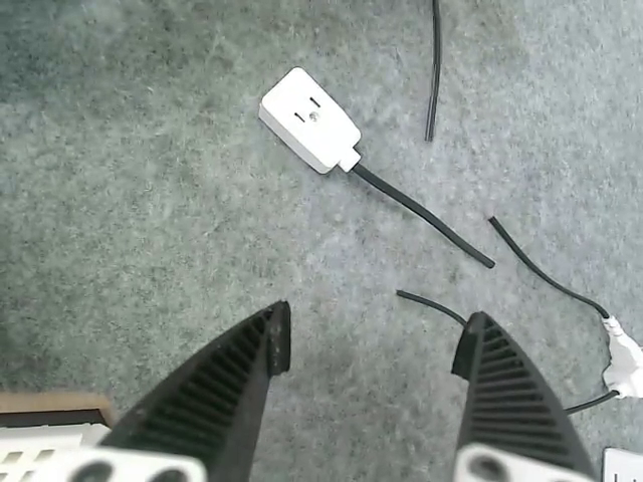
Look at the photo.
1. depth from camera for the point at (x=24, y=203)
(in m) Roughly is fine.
0.20
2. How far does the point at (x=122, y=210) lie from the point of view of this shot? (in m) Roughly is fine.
0.21
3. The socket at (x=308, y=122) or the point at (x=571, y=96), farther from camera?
point at (x=571, y=96)
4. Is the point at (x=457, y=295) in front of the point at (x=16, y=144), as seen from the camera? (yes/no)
no
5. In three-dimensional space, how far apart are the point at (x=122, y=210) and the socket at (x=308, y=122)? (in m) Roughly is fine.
0.10
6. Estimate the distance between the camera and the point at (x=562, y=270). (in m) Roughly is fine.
0.34
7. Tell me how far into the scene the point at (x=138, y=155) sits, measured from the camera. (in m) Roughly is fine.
0.22
